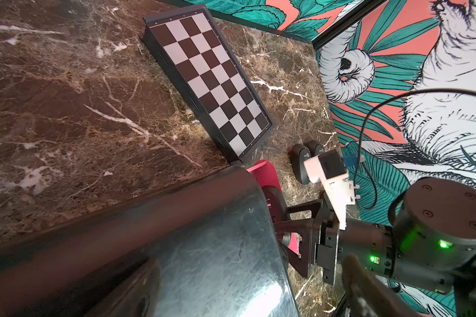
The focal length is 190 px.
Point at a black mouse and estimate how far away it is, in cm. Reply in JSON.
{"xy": [298, 155], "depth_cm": 45.1}
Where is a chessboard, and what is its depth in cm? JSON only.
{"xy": [205, 73], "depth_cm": 31.4}
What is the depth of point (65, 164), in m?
0.219
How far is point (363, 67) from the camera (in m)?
0.617
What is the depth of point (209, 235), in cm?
12.0
